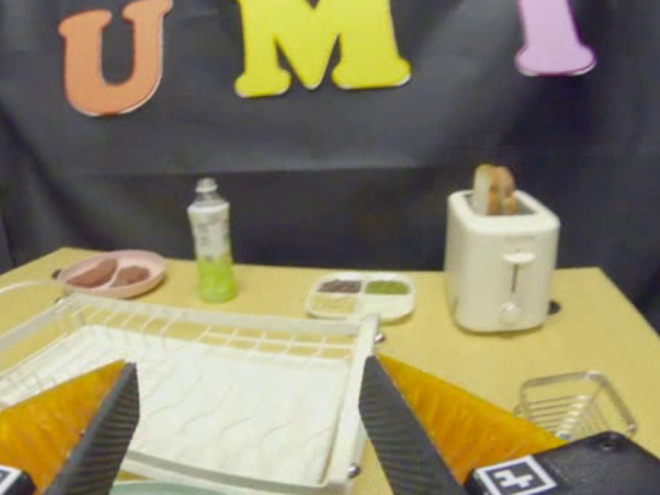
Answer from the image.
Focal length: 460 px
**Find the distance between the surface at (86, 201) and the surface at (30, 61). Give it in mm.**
~407 millimeters.

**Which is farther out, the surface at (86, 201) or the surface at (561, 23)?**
The surface at (86, 201).

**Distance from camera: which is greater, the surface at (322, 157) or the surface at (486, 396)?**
The surface at (322, 157).

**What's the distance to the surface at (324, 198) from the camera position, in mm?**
~803 millimeters.

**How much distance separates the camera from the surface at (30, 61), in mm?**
~779 millimeters.

